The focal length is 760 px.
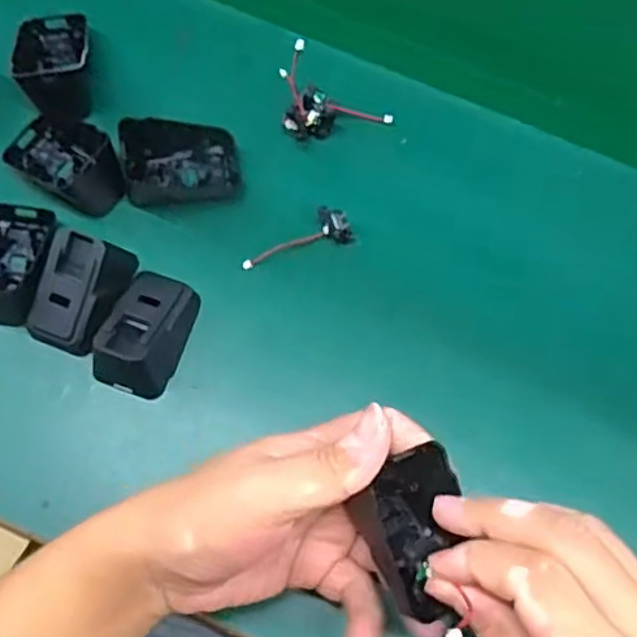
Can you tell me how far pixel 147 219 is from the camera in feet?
1.534

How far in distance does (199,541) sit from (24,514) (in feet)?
0.523

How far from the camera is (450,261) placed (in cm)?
46.7

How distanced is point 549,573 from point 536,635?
0.021 meters

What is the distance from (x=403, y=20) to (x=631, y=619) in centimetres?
45.3

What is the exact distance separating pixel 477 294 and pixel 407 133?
4.38 inches

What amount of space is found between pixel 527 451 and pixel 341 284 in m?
0.149

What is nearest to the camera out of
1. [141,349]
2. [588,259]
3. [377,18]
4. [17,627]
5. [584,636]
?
[584,636]

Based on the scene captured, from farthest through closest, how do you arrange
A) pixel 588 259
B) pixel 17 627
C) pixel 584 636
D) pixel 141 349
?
pixel 588 259 > pixel 141 349 > pixel 17 627 > pixel 584 636

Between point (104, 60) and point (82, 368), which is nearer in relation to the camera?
point (82, 368)

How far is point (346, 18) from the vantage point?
0.560 meters

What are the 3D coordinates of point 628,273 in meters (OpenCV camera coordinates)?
(0.187, -0.027, 0.455)

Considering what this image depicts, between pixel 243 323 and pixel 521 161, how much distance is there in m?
0.202

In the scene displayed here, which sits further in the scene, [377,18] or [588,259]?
[377,18]

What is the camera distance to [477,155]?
481mm

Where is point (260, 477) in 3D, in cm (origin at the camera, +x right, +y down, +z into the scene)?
(-2.4, 6.5, 30.6)

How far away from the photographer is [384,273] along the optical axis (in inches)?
18.23

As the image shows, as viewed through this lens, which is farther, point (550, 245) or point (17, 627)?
point (550, 245)

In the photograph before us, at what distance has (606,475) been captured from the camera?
42.8 centimetres

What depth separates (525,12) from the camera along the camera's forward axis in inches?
22.52

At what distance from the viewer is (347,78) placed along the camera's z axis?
1.590ft

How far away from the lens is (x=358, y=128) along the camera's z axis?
0.478 metres

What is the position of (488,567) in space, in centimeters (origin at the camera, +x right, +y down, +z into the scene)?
(6.4, 9.3, 27.9)
